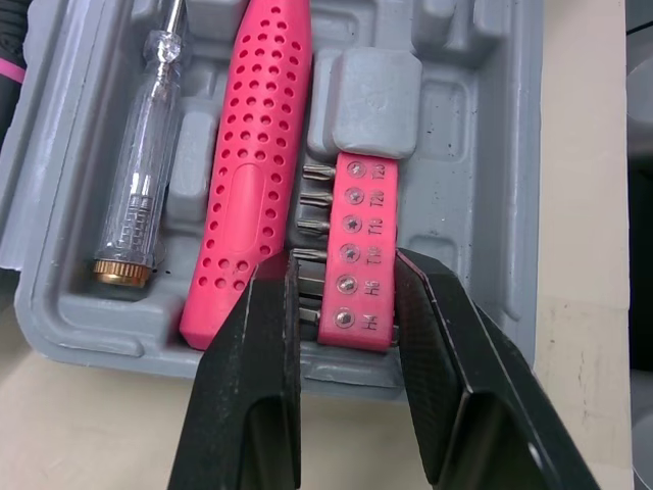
Let me know the depth of the pink bit holder at (x=357, y=226). Measure in cm. A rough figure will do. Digits only.

10

I need to know if the surface at (x=108, y=119) is closer than 5 centimeters to the camera. Write 1 for yes and 0 for no.

0

how far away is the surface at (x=596, y=30) from the camera in this shot
Measure in cm. A rough figure will do. Digits only.

14

What's the front-to-back distance from the surface at (x=172, y=374) to the surface at (x=353, y=42), relative to the camera, in cm? A rough figure will do. Digits only.

3

Say the depth of the surface at (x=67, y=65). Measure in cm. A rough figure will do. Digits only.

10

How far does the camera sit from the surface at (x=350, y=120), in cm? A rough figure will do. Digits only.

10

how far is the surface at (x=172, y=374) from the pink bit holder at (x=357, y=226) in real life
Measure in cm. A rough figure will do. Digits only.

5

